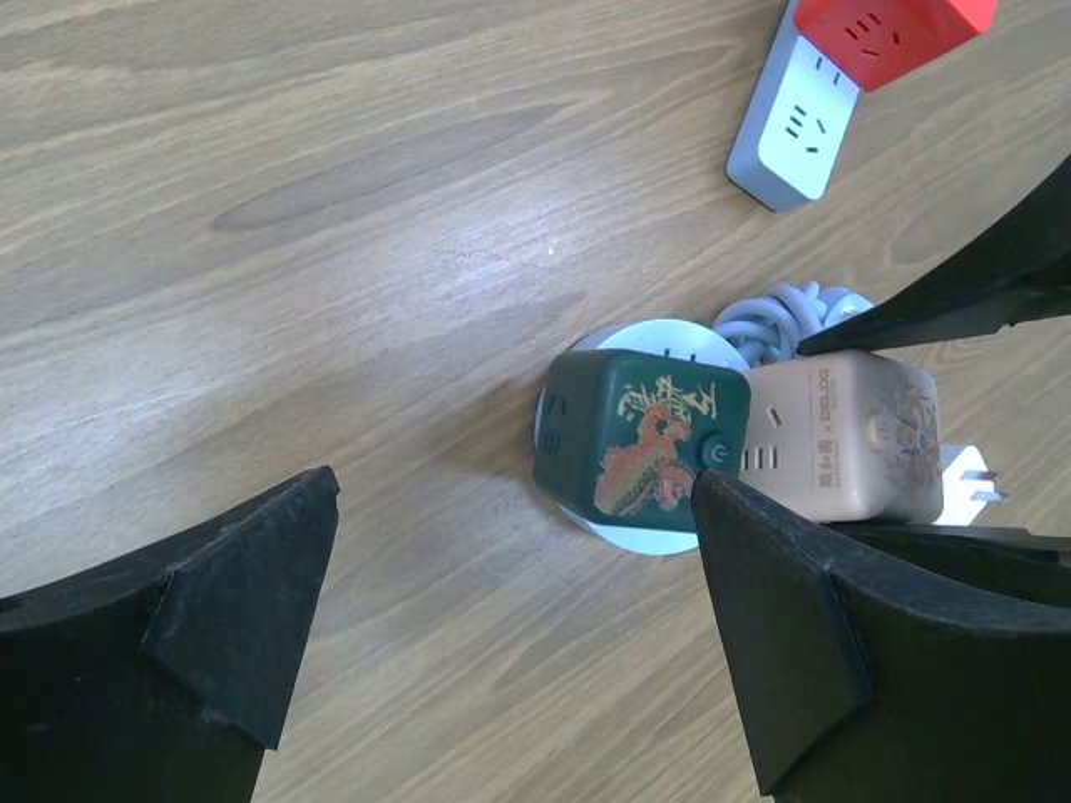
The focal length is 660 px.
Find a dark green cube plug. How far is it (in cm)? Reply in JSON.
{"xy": [633, 422], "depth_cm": 20.5}
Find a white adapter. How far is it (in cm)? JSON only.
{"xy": [794, 129], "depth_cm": 31.1}
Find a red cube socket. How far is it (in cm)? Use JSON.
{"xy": [879, 40], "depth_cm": 29.8}
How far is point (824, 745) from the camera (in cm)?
8.5
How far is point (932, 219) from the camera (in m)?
0.388
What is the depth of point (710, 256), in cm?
32.4
